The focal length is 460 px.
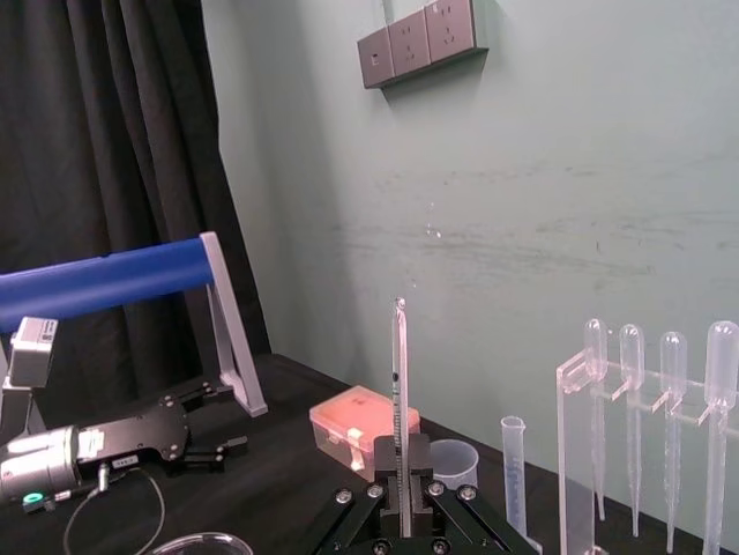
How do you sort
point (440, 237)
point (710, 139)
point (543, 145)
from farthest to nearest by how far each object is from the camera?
point (440, 237)
point (543, 145)
point (710, 139)

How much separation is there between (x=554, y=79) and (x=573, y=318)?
1.155 ft

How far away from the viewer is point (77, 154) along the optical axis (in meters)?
1.076

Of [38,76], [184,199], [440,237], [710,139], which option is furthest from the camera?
[38,76]

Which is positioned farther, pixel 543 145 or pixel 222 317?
pixel 222 317

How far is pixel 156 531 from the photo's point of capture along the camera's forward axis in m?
0.480

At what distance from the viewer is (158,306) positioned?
1119 mm

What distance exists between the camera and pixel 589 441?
0.334 metres

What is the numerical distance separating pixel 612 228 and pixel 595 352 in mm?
386

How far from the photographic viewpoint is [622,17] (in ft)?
1.806

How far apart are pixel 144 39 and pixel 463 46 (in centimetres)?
64.0

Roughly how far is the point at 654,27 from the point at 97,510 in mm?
864

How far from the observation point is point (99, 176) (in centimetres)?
104.8

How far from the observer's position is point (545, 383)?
2.548 ft

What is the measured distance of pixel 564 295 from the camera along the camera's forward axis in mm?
706

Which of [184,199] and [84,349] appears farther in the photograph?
[84,349]

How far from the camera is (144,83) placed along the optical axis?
2.998ft

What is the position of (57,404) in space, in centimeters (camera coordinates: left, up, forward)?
(80.4, -30.3, 114.3)

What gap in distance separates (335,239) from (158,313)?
47.3cm

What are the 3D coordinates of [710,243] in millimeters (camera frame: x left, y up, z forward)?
(-404, 50, 541)

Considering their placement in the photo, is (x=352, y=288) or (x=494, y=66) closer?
(x=494, y=66)

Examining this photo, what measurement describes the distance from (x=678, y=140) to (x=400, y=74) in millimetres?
452

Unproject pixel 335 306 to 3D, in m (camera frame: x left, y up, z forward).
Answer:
(0.105, -0.060, 1.236)
